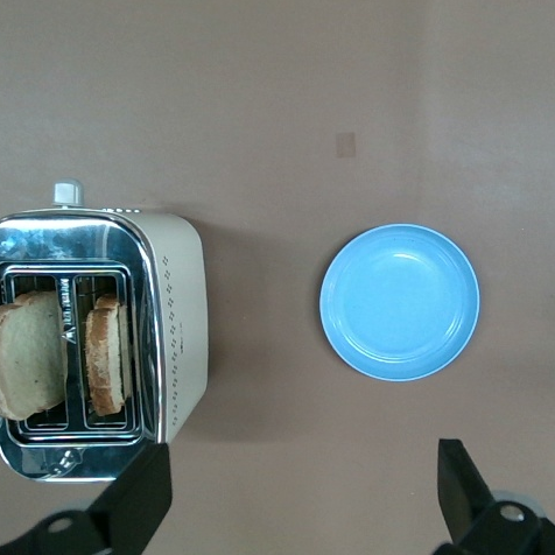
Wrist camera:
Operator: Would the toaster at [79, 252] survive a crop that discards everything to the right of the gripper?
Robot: yes
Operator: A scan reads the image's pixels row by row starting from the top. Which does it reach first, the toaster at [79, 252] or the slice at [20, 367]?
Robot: the toaster
